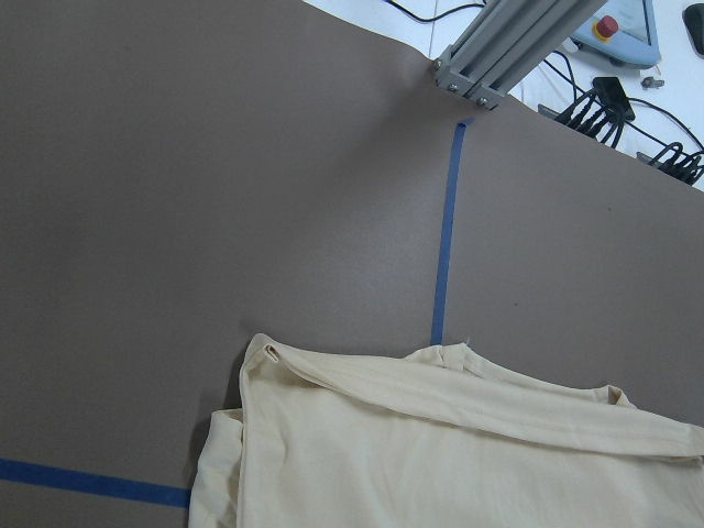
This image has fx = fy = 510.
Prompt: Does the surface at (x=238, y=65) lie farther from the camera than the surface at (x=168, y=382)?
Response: yes

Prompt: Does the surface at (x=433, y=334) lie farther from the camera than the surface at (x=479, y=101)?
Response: no

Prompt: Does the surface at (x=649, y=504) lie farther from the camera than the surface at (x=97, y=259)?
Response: yes

